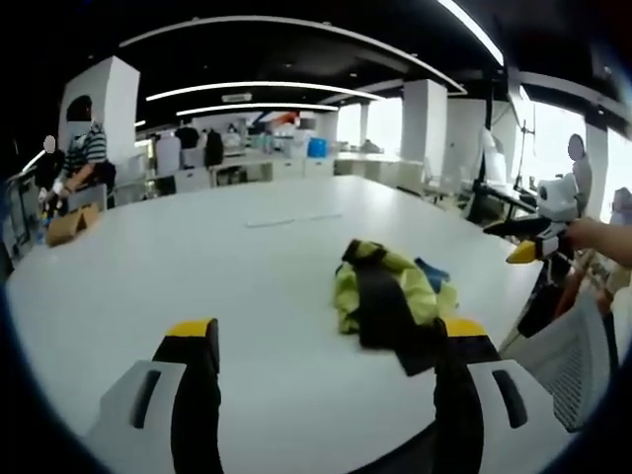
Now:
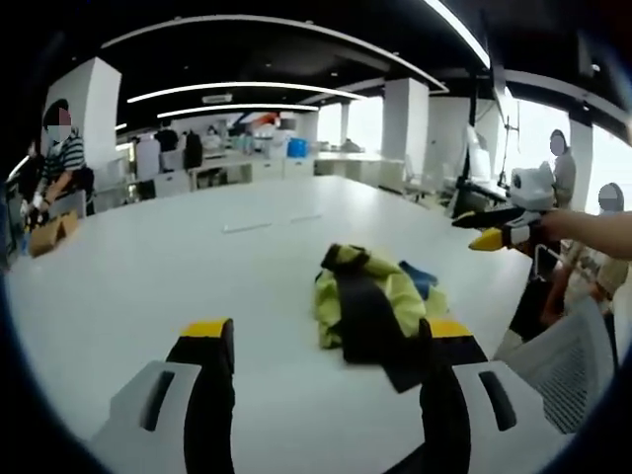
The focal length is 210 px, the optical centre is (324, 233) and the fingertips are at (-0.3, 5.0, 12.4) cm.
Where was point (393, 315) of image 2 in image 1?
[407, 306]
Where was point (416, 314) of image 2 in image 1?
[427, 305]
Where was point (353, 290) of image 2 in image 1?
[370, 282]
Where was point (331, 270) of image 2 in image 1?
[351, 263]
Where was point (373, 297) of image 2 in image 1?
[389, 289]
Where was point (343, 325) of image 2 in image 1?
[361, 312]
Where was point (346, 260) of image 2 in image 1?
[365, 254]
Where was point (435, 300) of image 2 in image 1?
[447, 294]
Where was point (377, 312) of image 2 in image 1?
[393, 303]
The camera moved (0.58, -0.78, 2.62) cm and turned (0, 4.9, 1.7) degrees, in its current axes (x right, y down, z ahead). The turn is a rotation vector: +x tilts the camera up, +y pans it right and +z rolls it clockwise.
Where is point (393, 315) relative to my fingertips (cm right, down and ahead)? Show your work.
Match in image 1: (407, 306)
Lens distortion: too large to triangulate
Depth by eye ≈ 24.3 cm
Right of the camera ≈ 8.8 cm
Down from the camera ≈ 10.5 cm
From the fingertips = (right, down, depth) - fingertips = (8.8, 10.5, 24.3) - (-0.3, 5.0, 12.4) = (9.1, 5.5, 11.9) cm
Between the fingers? no
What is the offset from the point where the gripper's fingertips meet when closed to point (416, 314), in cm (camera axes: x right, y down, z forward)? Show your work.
Match in image 1: (427, 305)
Lens distortion: too large to triangulate
Depth by eye ≈ 24.0 cm
Right of the camera ≈ 12.0 cm
Down from the camera ≈ 10.6 cm
From the fingertips = (right, down, depth) - fingertips = (12.0, 10.6, 24.0) - (-0.3, 5.0, 12.4) = (12.3, 5.6, 11.6) cm
Between the fingers? no
